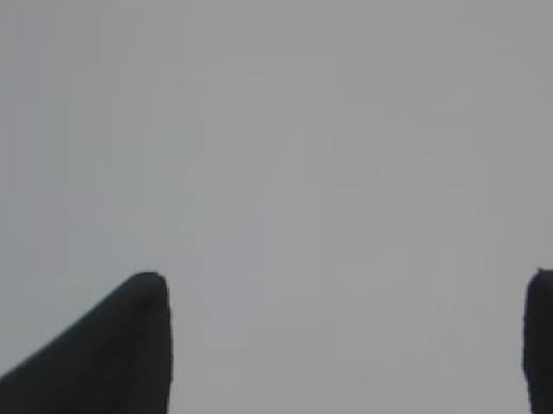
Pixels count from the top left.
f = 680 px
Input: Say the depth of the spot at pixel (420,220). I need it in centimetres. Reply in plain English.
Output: Along the camera's viewing axis, the spot at pixel (420,220) is 47 cm out.
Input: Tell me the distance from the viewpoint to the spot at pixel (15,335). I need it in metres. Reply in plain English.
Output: The spot at pixel (15,335) has a depth from the camera of 0.46 m.
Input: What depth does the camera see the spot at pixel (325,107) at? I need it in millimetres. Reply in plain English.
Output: The distance from the camera to the spot at pixel (325,107) is 433 mm.
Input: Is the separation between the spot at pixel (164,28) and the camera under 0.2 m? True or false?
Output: false
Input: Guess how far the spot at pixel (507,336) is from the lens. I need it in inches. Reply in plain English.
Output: The camera is separated from the spot at pixel (507,336) by 21 in.
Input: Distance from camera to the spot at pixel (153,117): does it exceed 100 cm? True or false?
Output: false
